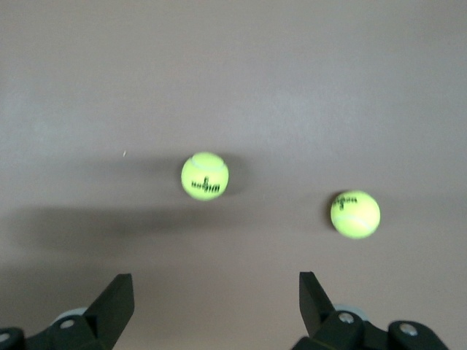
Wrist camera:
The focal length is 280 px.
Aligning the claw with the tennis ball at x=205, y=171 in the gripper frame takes 2.8 centimeters left and 3.9 centimeters up.
